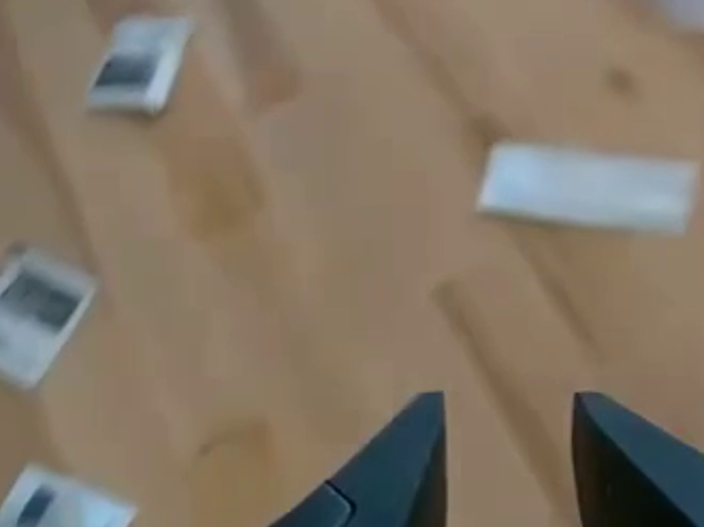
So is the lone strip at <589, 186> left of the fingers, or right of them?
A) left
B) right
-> B
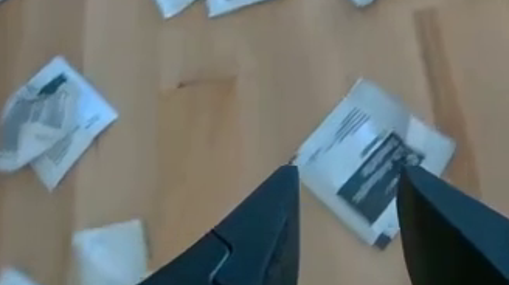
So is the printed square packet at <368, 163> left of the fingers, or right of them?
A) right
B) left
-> A
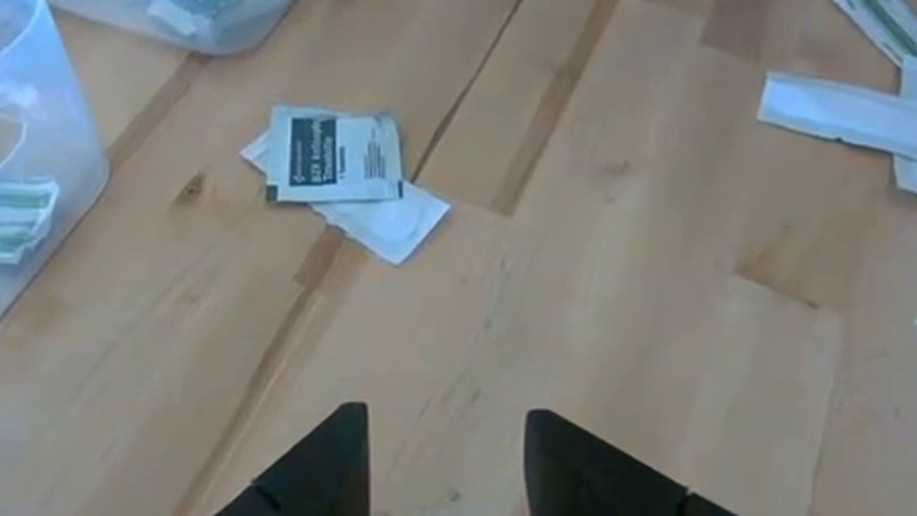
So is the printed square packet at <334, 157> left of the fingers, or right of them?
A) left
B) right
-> A
